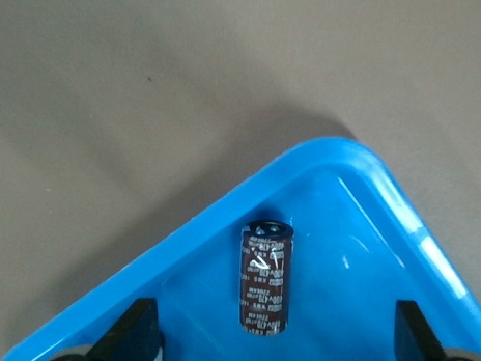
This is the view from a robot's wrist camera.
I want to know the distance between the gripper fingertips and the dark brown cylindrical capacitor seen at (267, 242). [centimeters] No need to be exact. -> ~6 cm.
